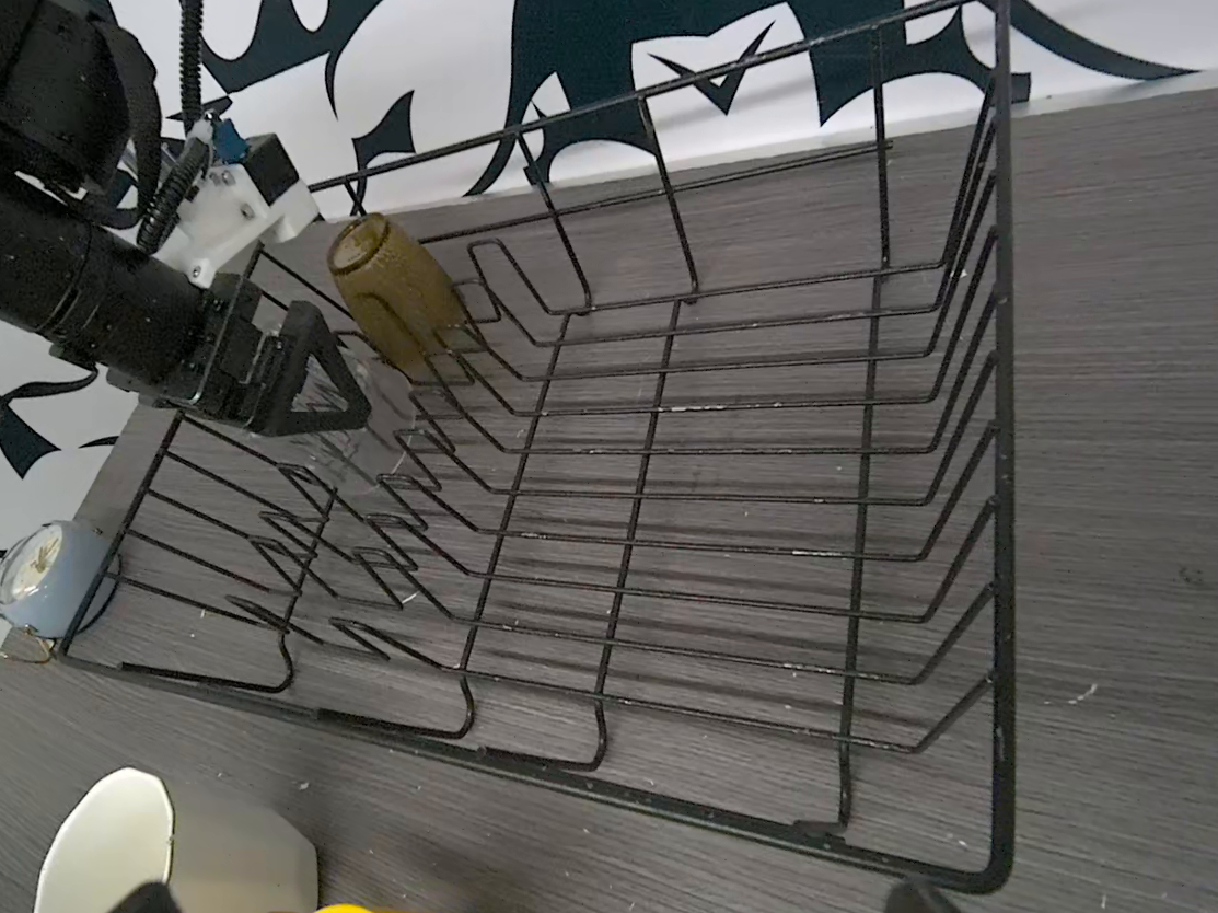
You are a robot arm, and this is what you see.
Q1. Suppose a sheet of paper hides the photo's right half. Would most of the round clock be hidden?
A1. No.

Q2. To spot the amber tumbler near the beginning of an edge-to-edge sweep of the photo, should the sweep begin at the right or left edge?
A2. Left.

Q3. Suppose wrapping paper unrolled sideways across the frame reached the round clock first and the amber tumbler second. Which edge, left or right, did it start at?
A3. Left.

